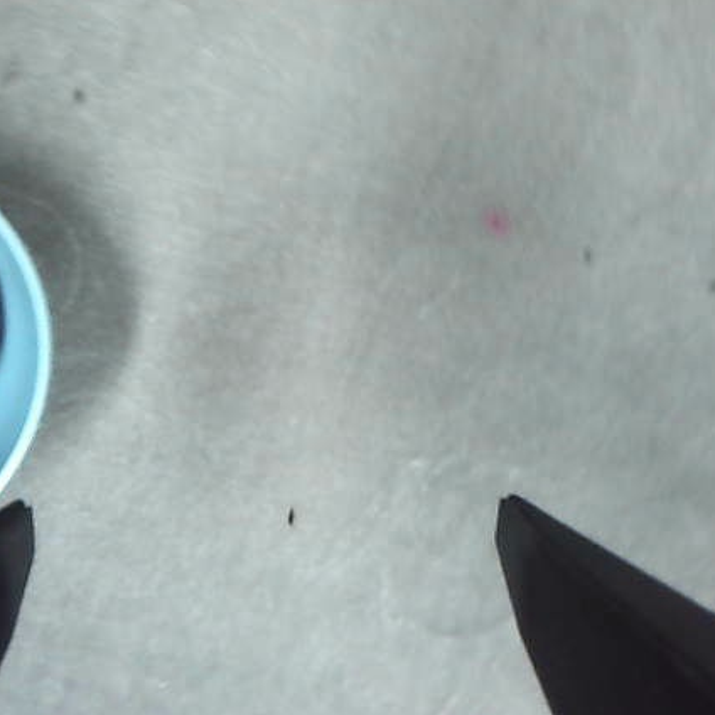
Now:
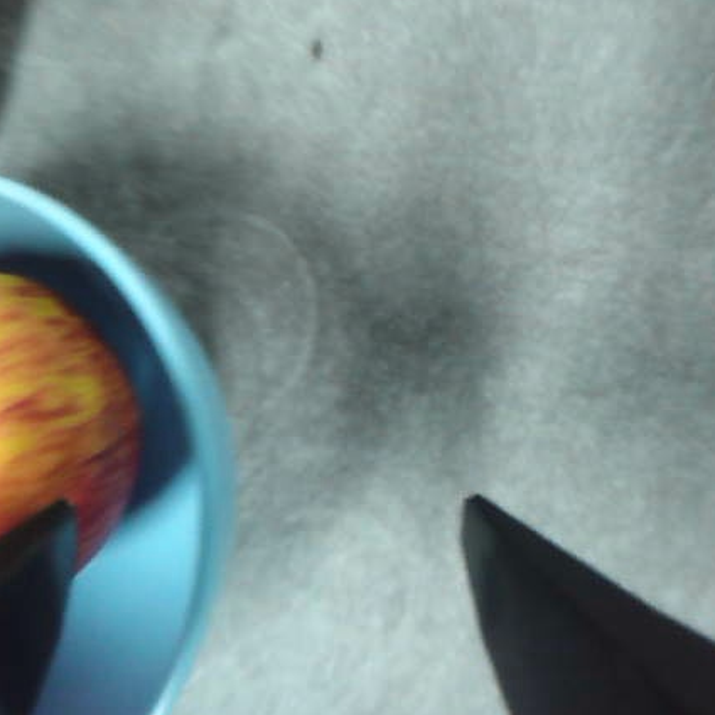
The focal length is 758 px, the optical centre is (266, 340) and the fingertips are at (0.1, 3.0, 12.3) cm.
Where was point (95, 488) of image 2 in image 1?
out of view
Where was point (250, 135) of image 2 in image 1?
[31, 145]
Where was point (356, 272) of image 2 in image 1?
[107, 238]
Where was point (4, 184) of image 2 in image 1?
out of view
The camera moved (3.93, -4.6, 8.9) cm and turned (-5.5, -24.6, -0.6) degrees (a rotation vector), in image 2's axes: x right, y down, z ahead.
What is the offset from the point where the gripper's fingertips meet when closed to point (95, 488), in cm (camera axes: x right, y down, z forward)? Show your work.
Same point in image 1: out of view, so can't triangulate
Depth by eye ≈ 14.0 cm
Right of the camera = (x - centre x) * depth / focal length = (95 - 266) * 14.0 / 758 = -3.2 cm
Down from the camera = (y - centre y) * depth / focal length = (488 - 340) * 14.0 / 758 = 2.7 cm
From the fingertips = (right, down, depth) - fingertips = (-3.2, 2.7, 14.0) - (0.1, 3.0, 12.3) = (-3.3, -0.3, 1.7) cm
Is that point where the fingertips would close? no
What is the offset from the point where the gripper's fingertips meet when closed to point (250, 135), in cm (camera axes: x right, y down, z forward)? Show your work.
Same point in image 1: (31, 145)
Lens distortion: small
Without the rotation = (31, 145) rotated by (5.5, 24.6, 0.6) degrees = (365, 72)
Shift in x = 365 - 250 = 115 px
Pixels from centre = 365 - 266 = 99 px
Depth = (focal length * move right - pixels from centre * move ahead) / shift = (758 * 3.93 - 99 * 8.9) / 115 = (2978.94 - 881.1) / 115 = 2097.84 / 115 = 18.2 cm
Right of the camera = (x - centre x) * depth / focal length = (250 - 266) * 18.2 / 758 = -0.4 cm
Down from the camera = (y - centre y) * depth / focal length = (135 - 340) * 18.2 / 758 = -4.9 cm
From the fingertips = (right, down, depth) - fingertips = (-0.4, -4.9, 18.2) - (0.1, 3.0, 12.3) = (-0.5, -7.9, 5.9) cm
Is that point where the fingertips would close? no
